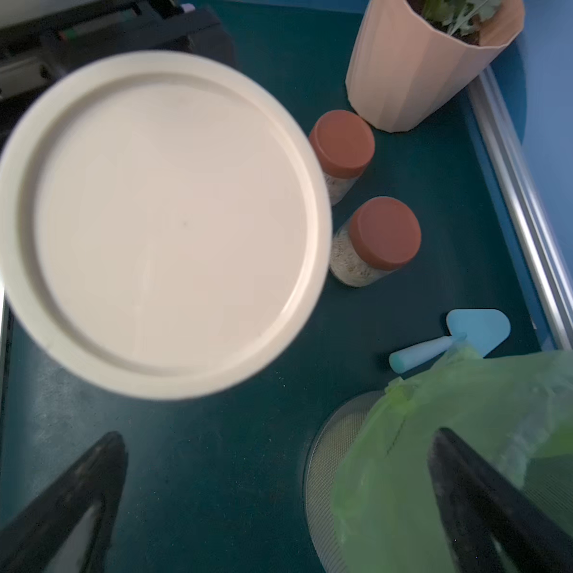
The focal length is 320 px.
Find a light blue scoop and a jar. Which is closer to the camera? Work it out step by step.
Light blue scoop: at (481, 327), depth ≈ 47.8 cm
Jar: at (379, 239), depth ≈ 36.9 cm
Comparison: 36.9 < 47.8
Answer: jar
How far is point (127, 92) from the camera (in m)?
0.078
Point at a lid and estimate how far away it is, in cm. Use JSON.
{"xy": [159, 209], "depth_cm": 8.0}
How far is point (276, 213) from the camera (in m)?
0.088
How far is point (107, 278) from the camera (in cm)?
7.6
